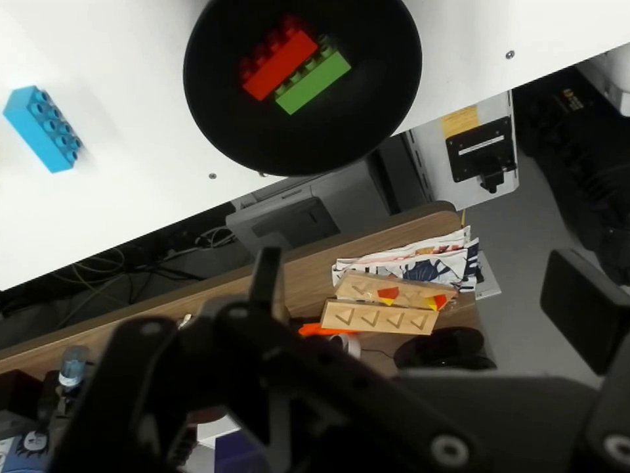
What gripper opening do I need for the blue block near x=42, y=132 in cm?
3.7 cm
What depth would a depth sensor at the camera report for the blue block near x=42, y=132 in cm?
38.1 cm
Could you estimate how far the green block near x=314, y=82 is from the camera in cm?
38.0 cm
